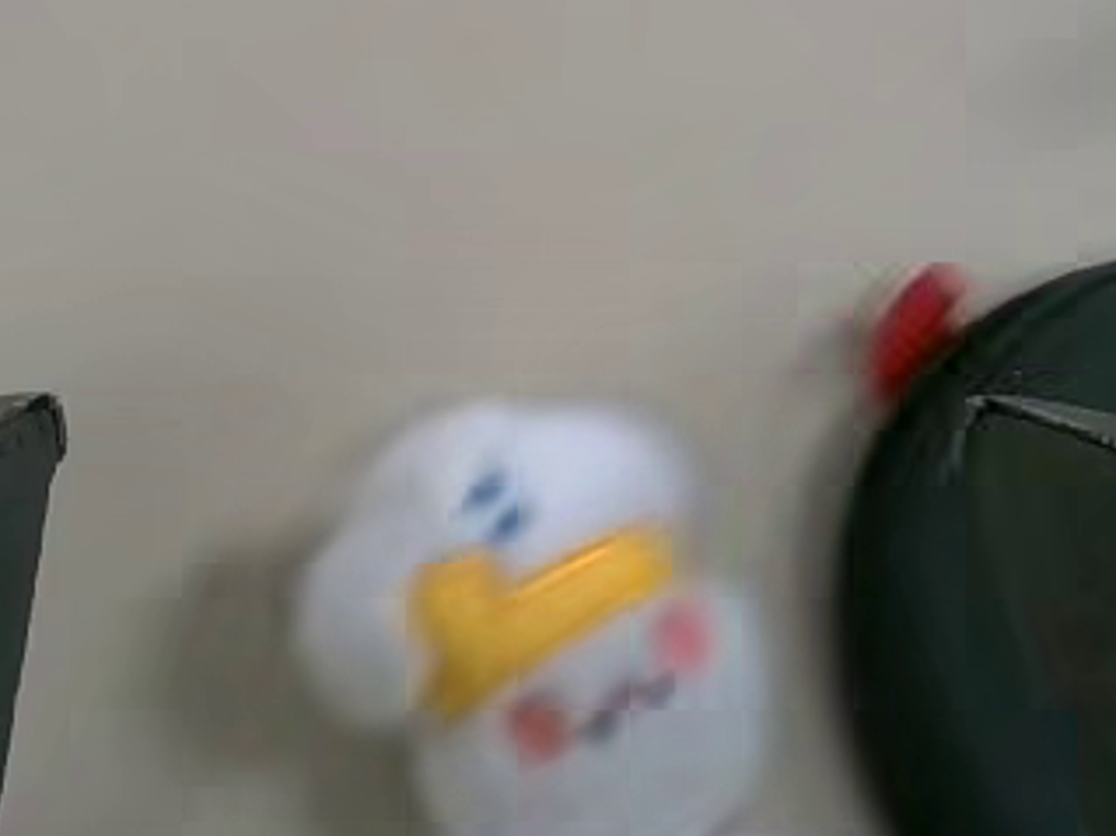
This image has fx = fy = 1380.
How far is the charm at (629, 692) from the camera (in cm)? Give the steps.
Real span ≈ 5.3 cm
Endpoints: (422, 796), (757, 628)
Apparent span = √((757 - 422)² + (796 - 628)²) = 375 px
Depth = focal length × real span / apparent span = 1380 × 5.3 / 375 = 19.5 cm
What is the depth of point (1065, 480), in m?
0.093
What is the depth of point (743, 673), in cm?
19.3
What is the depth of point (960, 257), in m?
0.274
